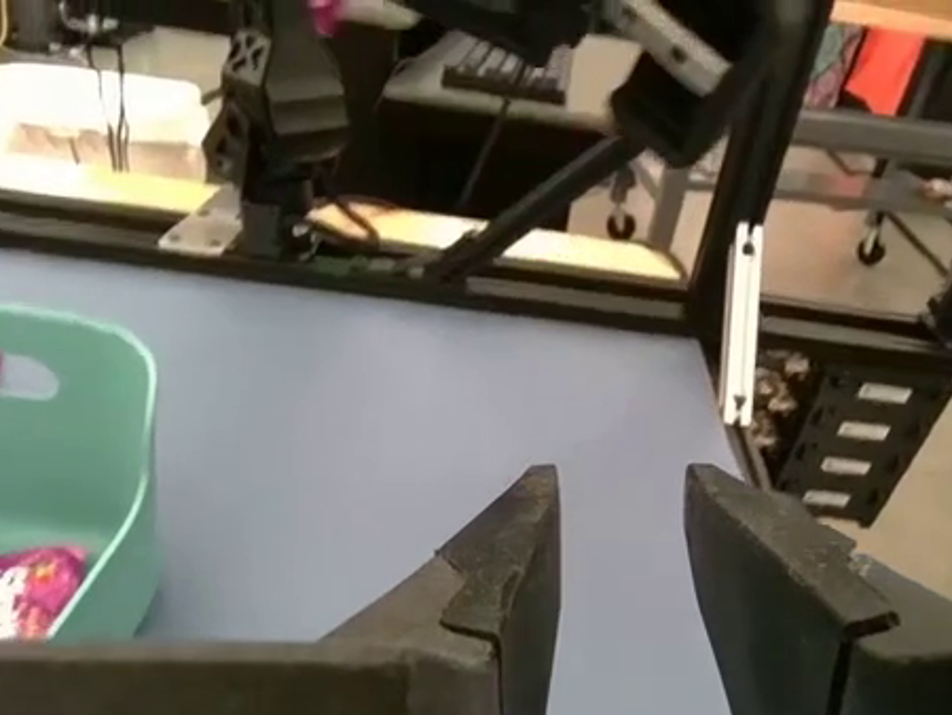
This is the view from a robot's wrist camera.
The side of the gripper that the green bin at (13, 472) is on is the left.
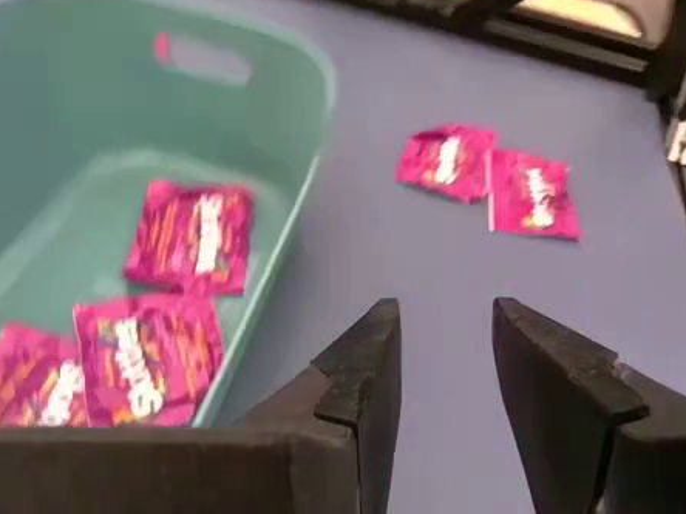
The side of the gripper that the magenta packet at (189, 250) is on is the left.
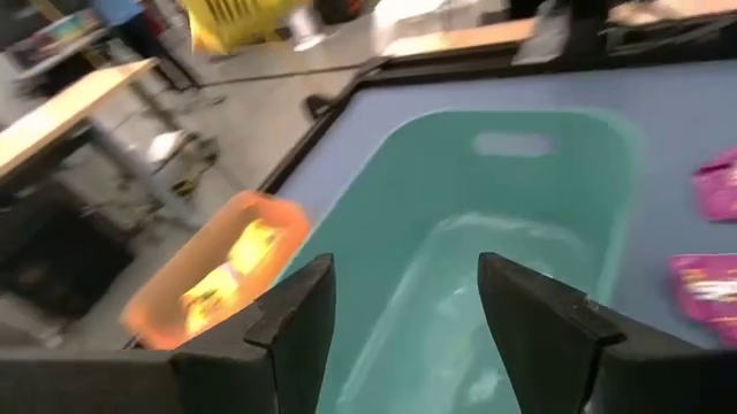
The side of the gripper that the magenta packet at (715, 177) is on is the right.
